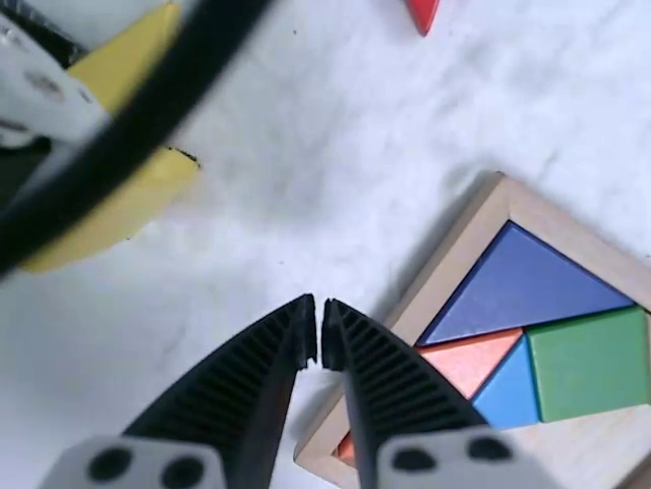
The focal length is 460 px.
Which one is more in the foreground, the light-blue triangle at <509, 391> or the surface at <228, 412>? The surface at <228, 412>.
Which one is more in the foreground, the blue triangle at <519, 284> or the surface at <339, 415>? The blue triangle at <519, 284>.
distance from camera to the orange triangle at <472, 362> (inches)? 5.8 in.
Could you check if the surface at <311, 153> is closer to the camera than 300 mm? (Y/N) Y.
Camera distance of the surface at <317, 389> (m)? 0.167 m.
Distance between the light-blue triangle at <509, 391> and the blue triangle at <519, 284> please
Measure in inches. 1.4 in.
